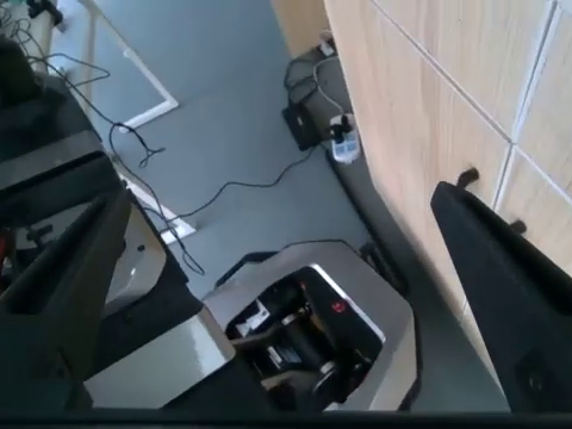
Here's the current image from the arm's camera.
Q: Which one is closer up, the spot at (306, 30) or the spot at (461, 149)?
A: That's the spot at (461, 149).
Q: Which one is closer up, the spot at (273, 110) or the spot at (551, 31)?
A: That's the spot at (551, 31).
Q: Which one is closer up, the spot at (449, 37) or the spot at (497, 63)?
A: That's the spot at (497, 63).
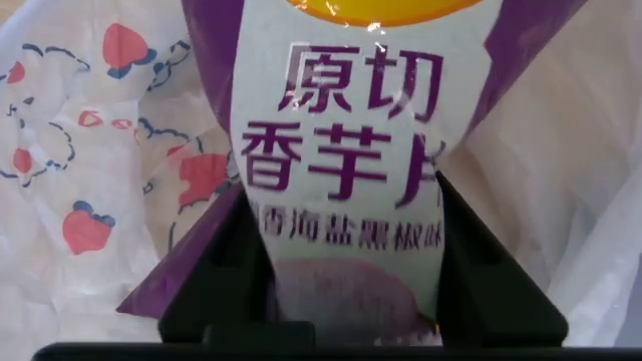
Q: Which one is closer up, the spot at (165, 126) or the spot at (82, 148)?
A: That's the spot at (82, 148).
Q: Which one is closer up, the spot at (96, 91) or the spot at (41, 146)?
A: That's the spot at (41, 146).
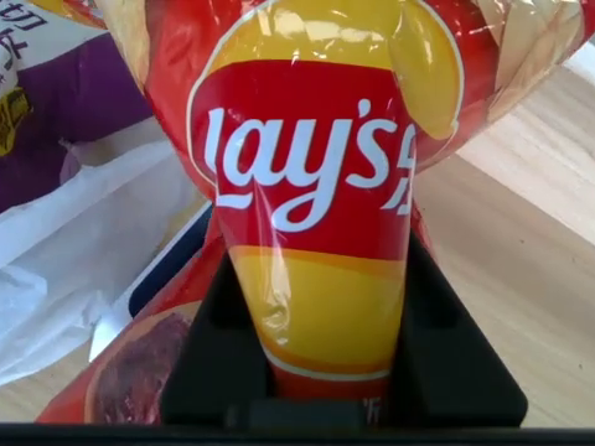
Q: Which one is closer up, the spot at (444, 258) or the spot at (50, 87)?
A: That's the spot at (50, 87).
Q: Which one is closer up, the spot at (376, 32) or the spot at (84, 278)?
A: That's the spot at (376, 32).
